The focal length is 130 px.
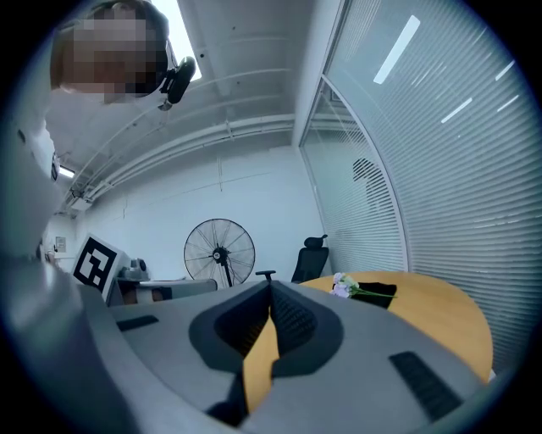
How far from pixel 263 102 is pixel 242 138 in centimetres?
82.3

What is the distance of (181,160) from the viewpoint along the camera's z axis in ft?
6.767

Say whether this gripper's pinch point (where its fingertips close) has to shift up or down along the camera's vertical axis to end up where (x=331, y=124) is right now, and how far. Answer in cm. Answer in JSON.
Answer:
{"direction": "up", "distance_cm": 94.1}

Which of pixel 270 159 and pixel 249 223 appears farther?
pixel 270 159

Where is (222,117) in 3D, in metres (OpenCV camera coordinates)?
(-0.942, -1.873, 1.939)

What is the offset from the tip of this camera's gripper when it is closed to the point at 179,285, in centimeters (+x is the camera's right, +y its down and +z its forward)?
(-10.9, 3.3, 1.9)

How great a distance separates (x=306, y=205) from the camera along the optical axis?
1913mm

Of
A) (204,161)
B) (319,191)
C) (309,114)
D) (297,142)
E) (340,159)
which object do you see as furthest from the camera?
(204,161)

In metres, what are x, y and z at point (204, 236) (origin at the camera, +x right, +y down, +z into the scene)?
(-0.743, 0.212, 1.285)

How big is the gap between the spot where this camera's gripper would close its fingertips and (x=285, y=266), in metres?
1.812

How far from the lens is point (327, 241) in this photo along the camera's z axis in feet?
5.425

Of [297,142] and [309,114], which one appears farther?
[297,142]

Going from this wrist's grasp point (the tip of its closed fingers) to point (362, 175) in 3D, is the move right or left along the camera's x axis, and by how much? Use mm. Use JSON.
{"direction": "right", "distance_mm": 687}

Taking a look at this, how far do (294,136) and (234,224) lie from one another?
175.1cm

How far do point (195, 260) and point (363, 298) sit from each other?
1.502 meters

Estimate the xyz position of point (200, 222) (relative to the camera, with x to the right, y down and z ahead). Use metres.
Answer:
(-1.157, 0.093, 1.875)

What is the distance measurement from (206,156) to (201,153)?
16.0cm

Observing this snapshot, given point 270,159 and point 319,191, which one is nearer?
point 319,191

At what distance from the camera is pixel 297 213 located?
6.228 ft

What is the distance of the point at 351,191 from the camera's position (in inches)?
39.01

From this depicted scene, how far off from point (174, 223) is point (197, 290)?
2.316m

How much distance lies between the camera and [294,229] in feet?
6.099

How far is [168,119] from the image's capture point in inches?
61.64

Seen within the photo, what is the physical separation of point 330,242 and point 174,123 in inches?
128.30

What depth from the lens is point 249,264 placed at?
4.158 ft

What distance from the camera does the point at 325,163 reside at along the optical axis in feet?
4.328

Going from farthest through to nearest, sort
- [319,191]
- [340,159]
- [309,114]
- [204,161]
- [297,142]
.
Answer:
1. [204,161]
2. [297,142]
3. [319,191]
4. [309,114]
5. [340,159]
